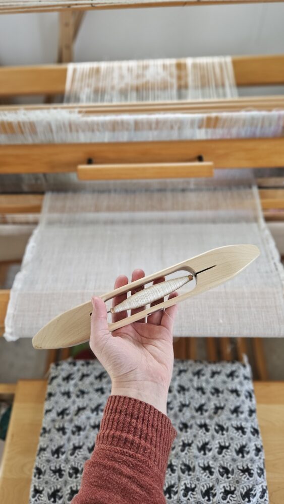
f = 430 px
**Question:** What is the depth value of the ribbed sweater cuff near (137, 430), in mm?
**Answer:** Around 485 mm.

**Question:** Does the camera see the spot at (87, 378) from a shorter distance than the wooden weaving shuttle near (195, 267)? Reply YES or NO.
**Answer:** NO.

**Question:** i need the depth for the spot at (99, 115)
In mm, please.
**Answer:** Around 706 mm.

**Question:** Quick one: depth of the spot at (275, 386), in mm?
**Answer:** Around 732 mm.

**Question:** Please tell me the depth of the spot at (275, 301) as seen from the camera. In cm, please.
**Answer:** Around 64.5 cm.

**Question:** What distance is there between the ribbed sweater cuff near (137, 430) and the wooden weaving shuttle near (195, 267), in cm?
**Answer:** Around 20.0 cm.

